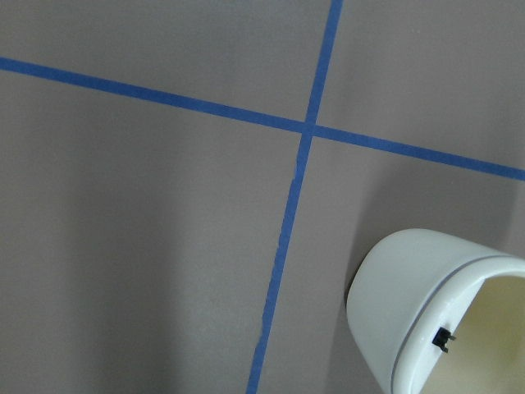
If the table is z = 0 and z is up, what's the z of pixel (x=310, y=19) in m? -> 0.000
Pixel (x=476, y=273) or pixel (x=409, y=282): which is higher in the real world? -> pixel (x=476, y=273)
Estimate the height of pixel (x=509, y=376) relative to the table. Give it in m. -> 0.066
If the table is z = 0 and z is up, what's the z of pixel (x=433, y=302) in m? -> 0.127
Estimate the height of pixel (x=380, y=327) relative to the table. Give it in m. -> 0.091
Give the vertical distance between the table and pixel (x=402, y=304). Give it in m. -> 0.103
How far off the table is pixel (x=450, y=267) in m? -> 0.117
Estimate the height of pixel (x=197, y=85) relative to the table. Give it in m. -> 0.000
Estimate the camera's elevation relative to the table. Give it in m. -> 0.338
